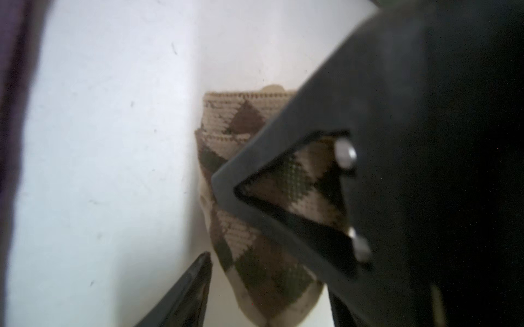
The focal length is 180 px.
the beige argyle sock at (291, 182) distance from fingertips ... 2.1 in
